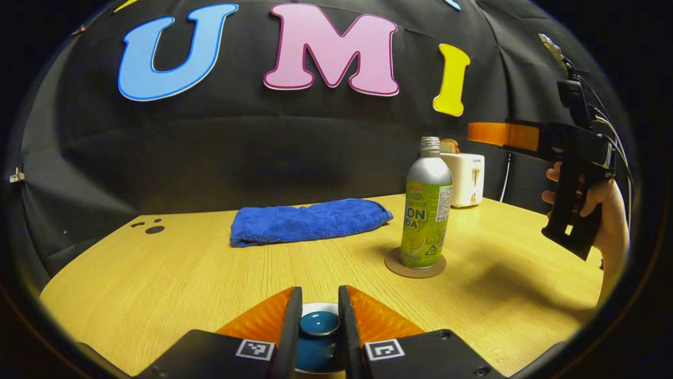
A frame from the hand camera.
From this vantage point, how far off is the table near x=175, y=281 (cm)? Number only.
21.0
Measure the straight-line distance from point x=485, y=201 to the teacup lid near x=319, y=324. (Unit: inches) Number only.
29.6
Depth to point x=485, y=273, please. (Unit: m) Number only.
0.236
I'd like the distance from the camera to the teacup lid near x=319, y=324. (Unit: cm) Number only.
9.8
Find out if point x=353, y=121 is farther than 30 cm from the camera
Yes.
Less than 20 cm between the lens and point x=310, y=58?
No.
